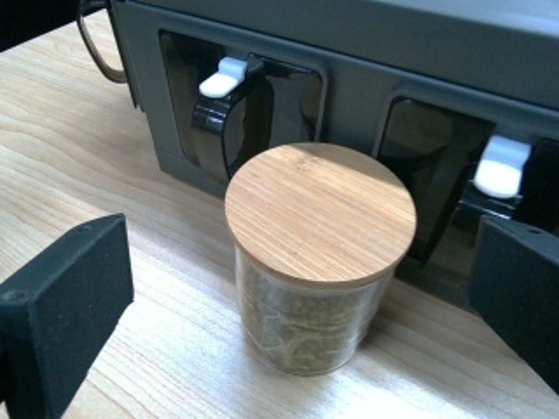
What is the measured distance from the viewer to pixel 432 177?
14.7 centimetres

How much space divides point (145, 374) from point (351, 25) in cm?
16.8

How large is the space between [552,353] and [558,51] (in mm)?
80

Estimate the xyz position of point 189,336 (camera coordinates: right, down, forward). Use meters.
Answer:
(-0.044, 0.062, 0.185)

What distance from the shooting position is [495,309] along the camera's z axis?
3.62 inches

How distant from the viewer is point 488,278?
0.09 meters

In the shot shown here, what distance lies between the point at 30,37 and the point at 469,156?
1353mm

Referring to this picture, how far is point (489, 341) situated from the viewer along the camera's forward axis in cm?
18.9

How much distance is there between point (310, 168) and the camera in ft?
0.48

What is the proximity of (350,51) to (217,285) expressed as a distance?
13.3 centimetres

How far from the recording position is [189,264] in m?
0.21

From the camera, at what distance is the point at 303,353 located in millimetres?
156

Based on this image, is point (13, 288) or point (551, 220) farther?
point (551, 220)

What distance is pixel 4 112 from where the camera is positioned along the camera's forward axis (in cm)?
31.0

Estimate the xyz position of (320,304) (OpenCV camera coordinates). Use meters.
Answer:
(0.013, 0.031, 0.125)

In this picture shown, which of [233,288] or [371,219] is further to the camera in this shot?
[233,288]
